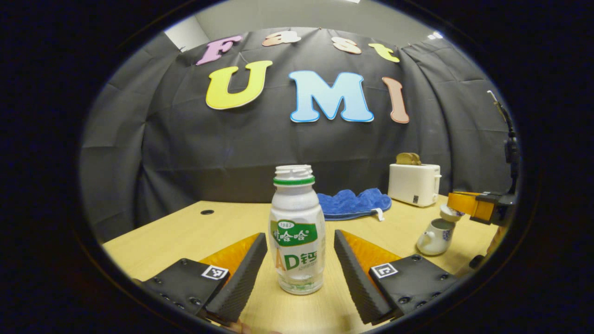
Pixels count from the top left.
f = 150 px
how far between point <408, 203> and point <298, 112>
In inches, please. Answer in JSON.
Answer: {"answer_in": 24.7}
how about point <248, 70>, is it farther than 40 in from the camera
Answer in JSON.
Answer: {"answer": false}
is the camera less than 12 in away from point <409, 144>
Answer in JSON.
Answer: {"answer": false}
Is point <408, 203> or point <345, 113> the nearer one? Answer in JSON.
Answer: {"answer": "point <408, 203>"}
